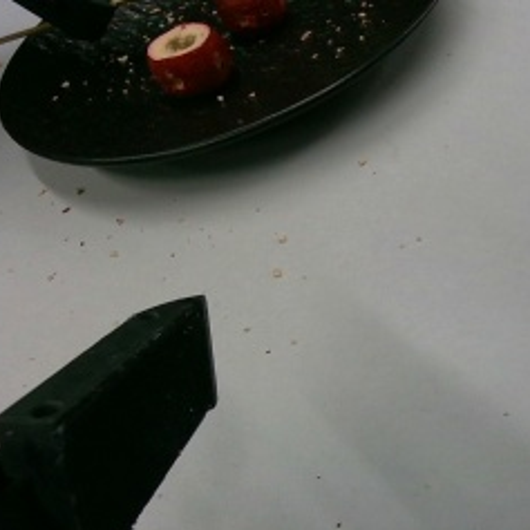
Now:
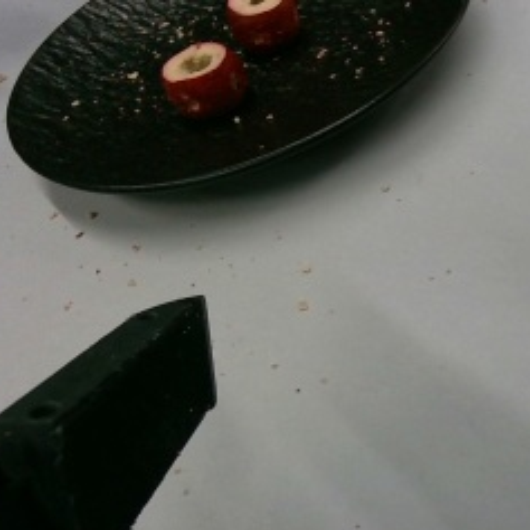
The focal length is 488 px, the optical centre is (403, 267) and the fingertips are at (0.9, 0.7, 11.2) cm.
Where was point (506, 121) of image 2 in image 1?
[482, 98]
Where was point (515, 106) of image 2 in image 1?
[491, 83]
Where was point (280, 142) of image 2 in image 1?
[258, 115]
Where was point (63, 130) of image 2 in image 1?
[52, 110]
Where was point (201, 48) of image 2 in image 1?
[186, 28]
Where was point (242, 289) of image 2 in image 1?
[223, 259]
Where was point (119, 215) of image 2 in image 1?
[104, 191]
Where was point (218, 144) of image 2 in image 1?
[200, 120]
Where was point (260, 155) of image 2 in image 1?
[239, 127]
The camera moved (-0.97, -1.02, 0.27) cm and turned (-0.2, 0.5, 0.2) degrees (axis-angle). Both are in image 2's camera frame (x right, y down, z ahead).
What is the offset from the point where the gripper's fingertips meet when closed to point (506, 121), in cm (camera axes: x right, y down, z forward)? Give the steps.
Match in image 1: (482, 98)
Lens distortion: small
With the camera's turn undone = (482, 98) rotated by (0.2, -0.5, -0.2) degrees = (477, 96)
Shift in x = 477 − 506 = -29 px
Pixels from centre = 477 − 403 = 74 px
Depth = (focal length × move right − pixels from centre × move ahead) / shift = (488 × (-0.97) − 74 × 0.27) / (-29) = (-473.36 − 19.98) / (-29) = -493.34 / (-29) = 17.0 cm
Right of the camera = (x − centre x) × depth / focal length = (506 − 403) × 17.0 / 488 = 3.6 cm
Down from the camera = (y − centre y) × depth / focal length = (121 − 267) × 17.0 / 488 = -5.1 cm
From the fingertips = (right, down, depth) − fingertips = (3.6, -5.1, 17.0) − (0.9, 0.7, 11.2) = (2.7, -5.8, 5.8) cm
If I closed now, would that point be between the fingertips? no
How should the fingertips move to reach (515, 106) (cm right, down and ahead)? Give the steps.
Match in image 1: (491, 83)
Lens distortion: small
With the camera's turn undone = (491, 83) rotated by (0.2, -0.5, -0.2) degrees = (486, 81)
Shift in x = 486 − 515 = -29 px
Pixels from centre = 486 − 403 = 83 px
Depth = (focal length × move right − pixels from centre × move ahead) / shift = (488 × (-0.97) − 83 × 0.27) / (-29) = (-473.36 − 22.41) / (-29) = -495.77 / (-29) = 17.1 cm
Right of the camera = (x − centre x) × depth / focal length = (515 − 403) × 17.1 / 488 = 3.9 cm
Down from the camera = (y − centre y) × depth / focal length = (106 − 267) × 17.1 / 488 = -5.6 cm
From the fingertips = (right, down, depth) − fingertips = (3.9, -5.6, 17.1) − (0.9, 0.7, 11.2) = (3.0, -6.3, 5.9) cm
If I closed now, would that point be between the fingertips? no
